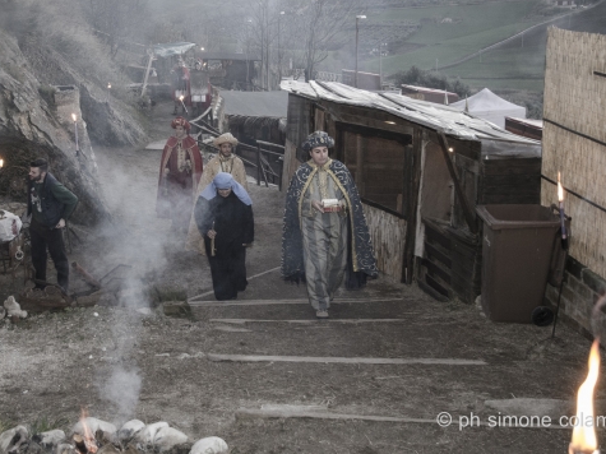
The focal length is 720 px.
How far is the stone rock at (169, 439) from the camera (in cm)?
443.4
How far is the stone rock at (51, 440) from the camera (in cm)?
436.3
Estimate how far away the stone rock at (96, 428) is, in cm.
448.0
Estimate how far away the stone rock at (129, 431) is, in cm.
449.6
